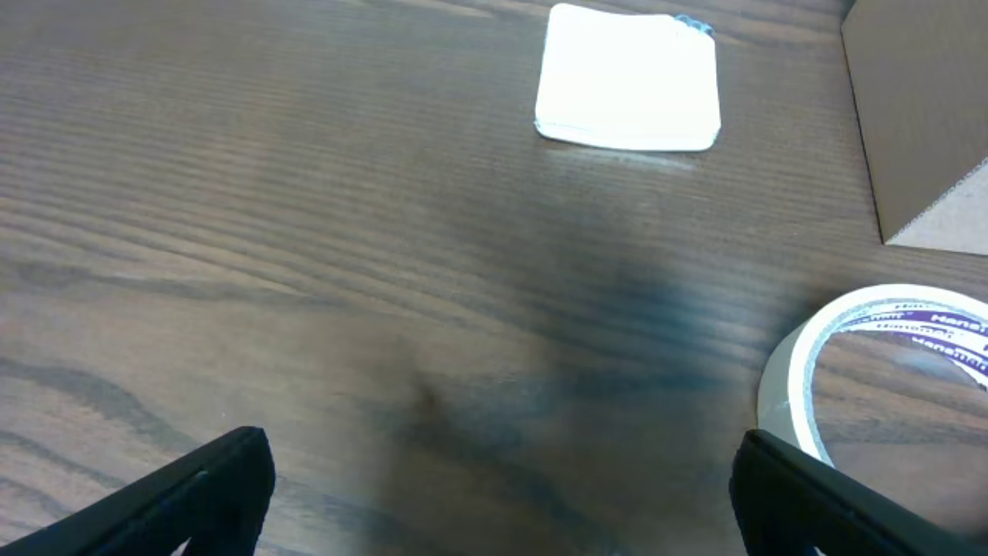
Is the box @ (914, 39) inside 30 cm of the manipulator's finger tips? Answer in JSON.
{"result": true}
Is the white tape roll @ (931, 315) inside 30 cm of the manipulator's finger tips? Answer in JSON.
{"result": true}
